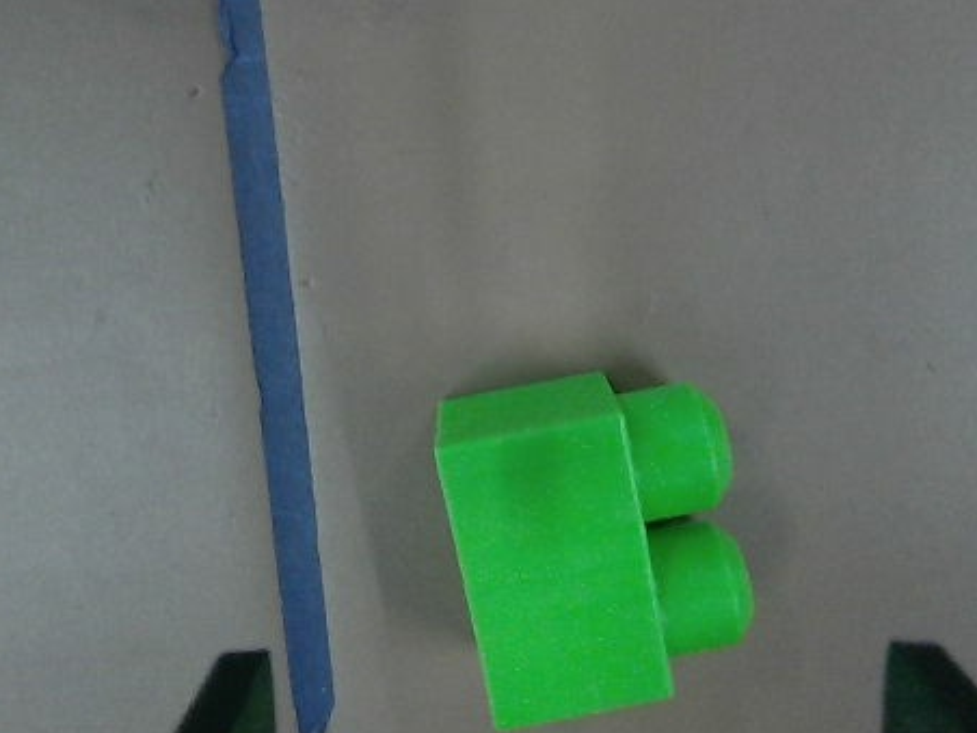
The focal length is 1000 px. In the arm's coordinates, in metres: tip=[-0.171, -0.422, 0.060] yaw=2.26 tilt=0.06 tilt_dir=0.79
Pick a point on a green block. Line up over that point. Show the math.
Green block: at (571, 569)
Spot straight below the gripper: (560, 576)
Gap right in the picture ≈ 0.002 m
Gap up in the picture ≈ 0.001 m
Picture right, in the arm's axes = (cos(yaw), sin(yaw)) = (cos(2.26), sin(2.26)) = (-0.636, 0.772)
Picture up, in the arm's axes = (-sin(yaw), cos(yaw)) = (-0.772, -0.636)
Move = gap right × picture right + gap up × picture up = 0.002 × (-0.636, 0.772) + 0.001 × (-0.772, -0.636) = (-0.002, 0.001) m
Target = tip + move = (-0.171, -0.422) + (-0.002, 0.001) = (-0.173, -0.421) m
Length of the move = √((-0.002)² + 0.001²) = 0.002 m
Lined up before the move (within 0.02 m)? 0.002 < 0.02, so yes
